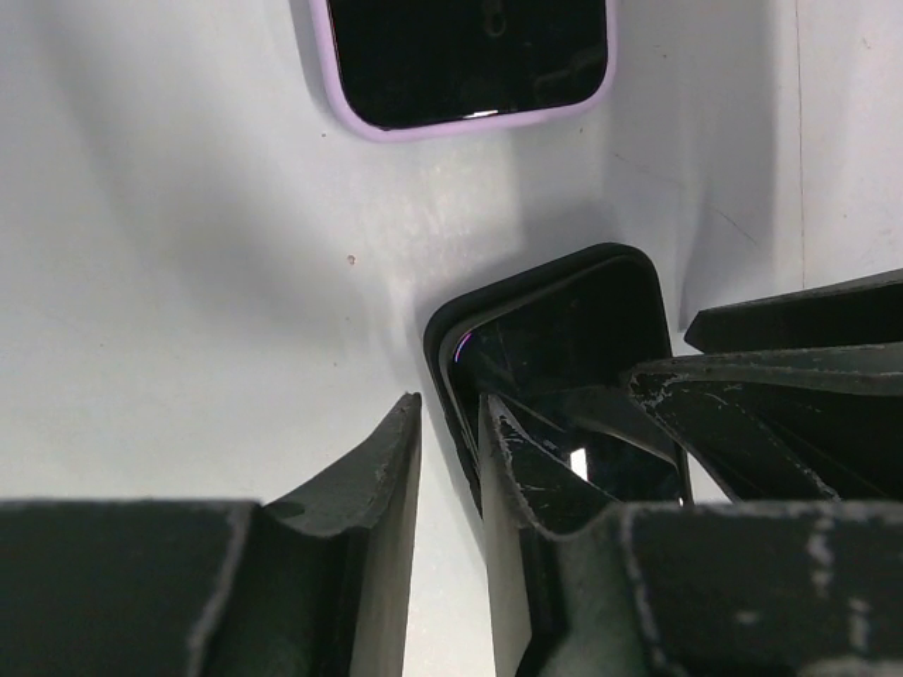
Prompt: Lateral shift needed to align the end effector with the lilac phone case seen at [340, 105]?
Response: Left by 25 millimeters

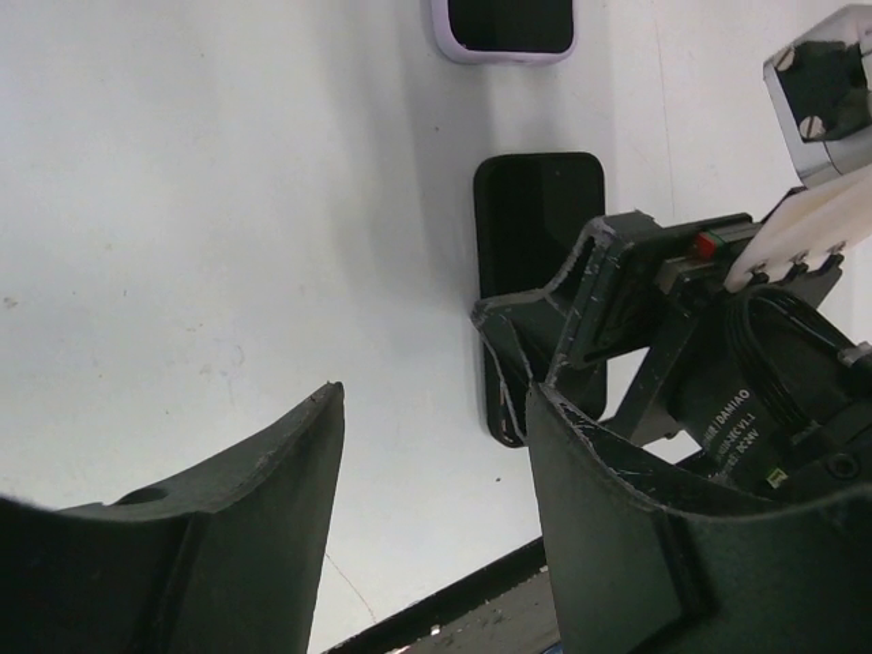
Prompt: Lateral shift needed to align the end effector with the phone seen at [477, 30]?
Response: Right by 19 millimeters

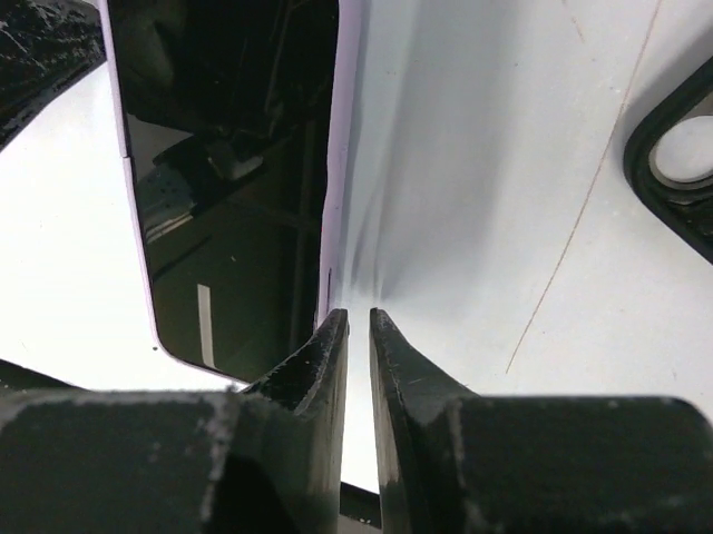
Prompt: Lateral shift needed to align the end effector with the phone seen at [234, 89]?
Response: Left by 34 millimeters

